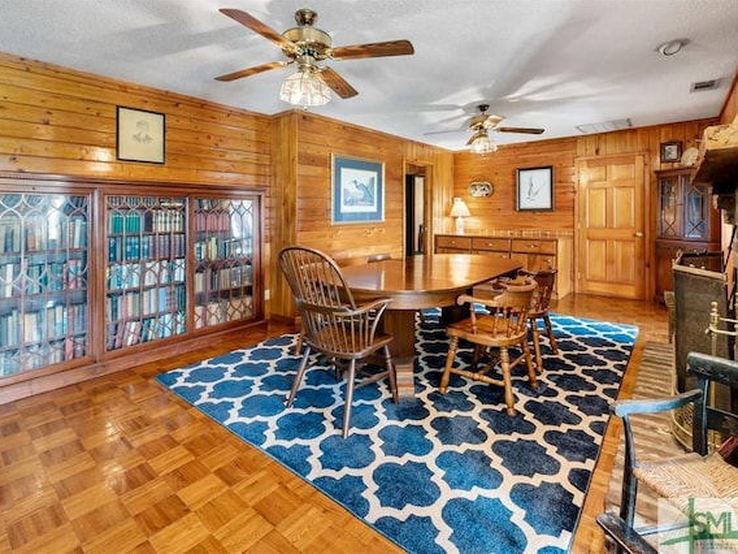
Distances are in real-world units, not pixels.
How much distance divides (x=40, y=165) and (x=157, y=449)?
2.24m

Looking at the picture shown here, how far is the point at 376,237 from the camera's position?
5.42m

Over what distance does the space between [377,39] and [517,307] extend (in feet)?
6.15

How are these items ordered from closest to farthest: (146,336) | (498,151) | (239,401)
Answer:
(239,401) → (146,336) → (498,151)

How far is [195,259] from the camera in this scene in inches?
146

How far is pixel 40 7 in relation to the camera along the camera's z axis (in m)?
2.20

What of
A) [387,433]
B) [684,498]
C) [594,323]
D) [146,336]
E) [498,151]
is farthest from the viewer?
[498,151]

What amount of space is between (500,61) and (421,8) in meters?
0.95

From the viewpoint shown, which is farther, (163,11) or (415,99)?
(415,99)

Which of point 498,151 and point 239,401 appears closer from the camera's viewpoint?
point 239,401

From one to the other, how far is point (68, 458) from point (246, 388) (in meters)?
1.00

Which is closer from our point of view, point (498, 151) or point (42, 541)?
point (42, 541)

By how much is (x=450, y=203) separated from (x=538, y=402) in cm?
490

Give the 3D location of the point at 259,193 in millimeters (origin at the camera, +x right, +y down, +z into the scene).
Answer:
(-1100, -842, 4131)

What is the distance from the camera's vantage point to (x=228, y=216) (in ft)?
13.0

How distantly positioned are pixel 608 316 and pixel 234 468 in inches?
167

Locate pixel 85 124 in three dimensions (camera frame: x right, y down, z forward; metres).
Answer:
(-2.15, -1.16, 3.13)

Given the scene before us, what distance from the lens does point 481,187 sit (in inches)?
261

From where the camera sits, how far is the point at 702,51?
2.74 m

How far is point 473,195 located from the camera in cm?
676

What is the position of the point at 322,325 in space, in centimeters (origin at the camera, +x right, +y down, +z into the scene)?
(-27, 29, 243)

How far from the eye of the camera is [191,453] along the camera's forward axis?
2050mm

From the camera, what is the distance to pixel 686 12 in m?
2.22
